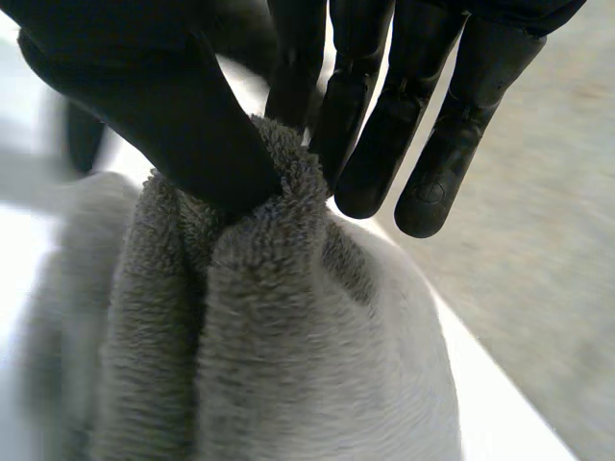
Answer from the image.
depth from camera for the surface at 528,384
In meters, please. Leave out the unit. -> 0.560
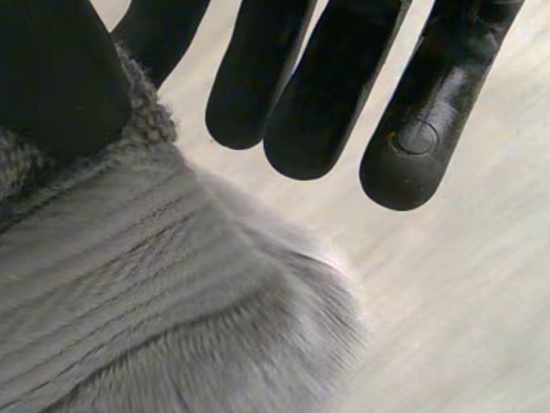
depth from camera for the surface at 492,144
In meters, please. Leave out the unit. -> 0.540
